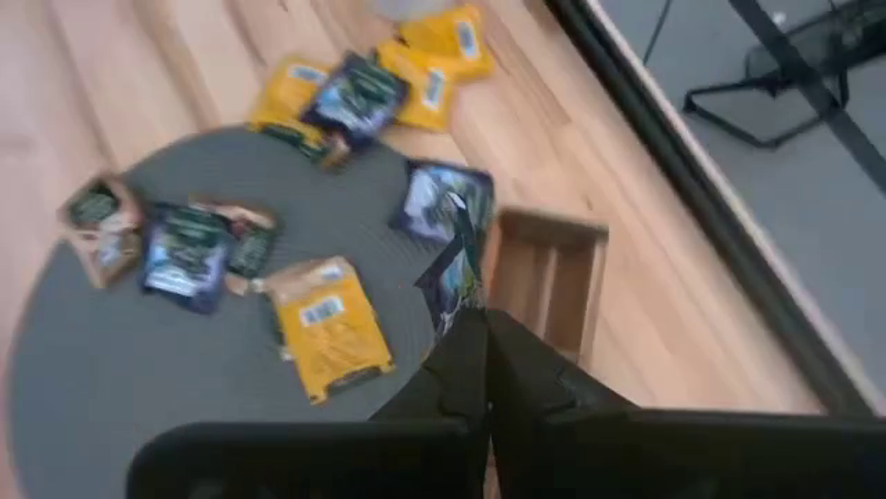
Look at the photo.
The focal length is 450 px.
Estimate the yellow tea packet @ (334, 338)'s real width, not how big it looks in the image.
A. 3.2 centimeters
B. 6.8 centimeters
B
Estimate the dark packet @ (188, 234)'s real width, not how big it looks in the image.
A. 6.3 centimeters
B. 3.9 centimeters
A
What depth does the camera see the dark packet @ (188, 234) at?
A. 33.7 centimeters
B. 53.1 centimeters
A
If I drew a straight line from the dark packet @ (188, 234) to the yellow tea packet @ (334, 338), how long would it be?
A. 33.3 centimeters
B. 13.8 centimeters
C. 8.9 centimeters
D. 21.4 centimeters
B
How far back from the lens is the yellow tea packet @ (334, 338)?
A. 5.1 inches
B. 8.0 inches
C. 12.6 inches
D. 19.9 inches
C
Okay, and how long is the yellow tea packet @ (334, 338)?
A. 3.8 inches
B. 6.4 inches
A
